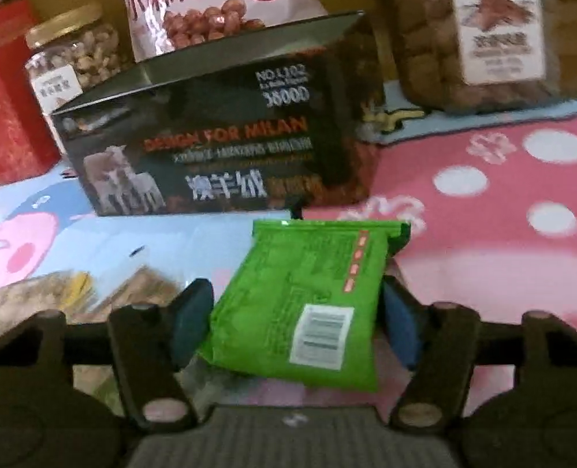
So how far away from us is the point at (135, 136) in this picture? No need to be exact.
0.24 m
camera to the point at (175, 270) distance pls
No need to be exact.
0.22 m
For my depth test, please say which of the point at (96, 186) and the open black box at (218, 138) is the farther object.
the point at (96, 186)
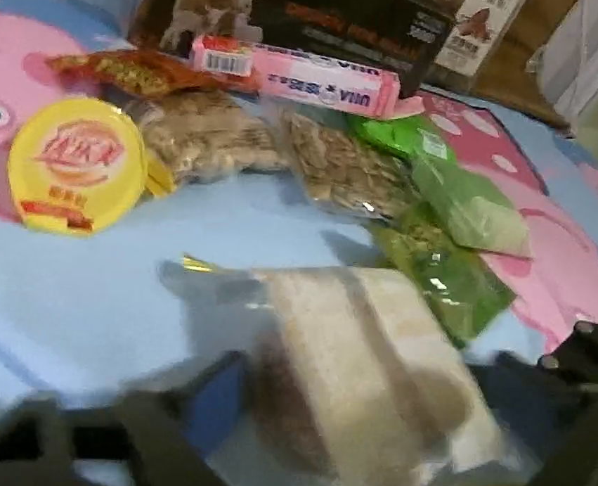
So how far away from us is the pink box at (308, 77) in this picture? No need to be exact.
0.27 m
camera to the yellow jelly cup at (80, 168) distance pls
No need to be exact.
0.16 m
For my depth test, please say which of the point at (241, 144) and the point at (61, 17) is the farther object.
the point at (61, 17)
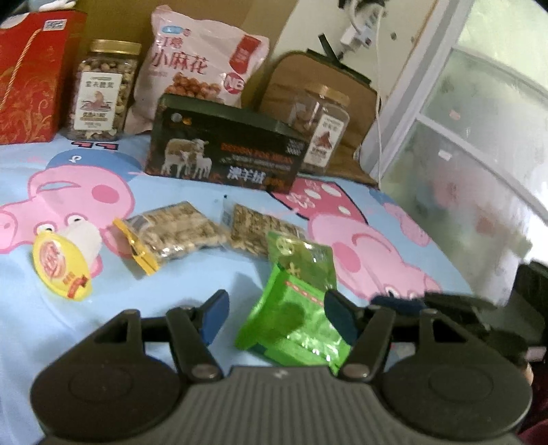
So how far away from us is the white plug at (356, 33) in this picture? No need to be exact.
0.41 m
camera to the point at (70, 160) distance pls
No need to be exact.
0.22 m
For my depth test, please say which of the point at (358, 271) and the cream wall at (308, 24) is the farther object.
the cream wall at (308, 24)
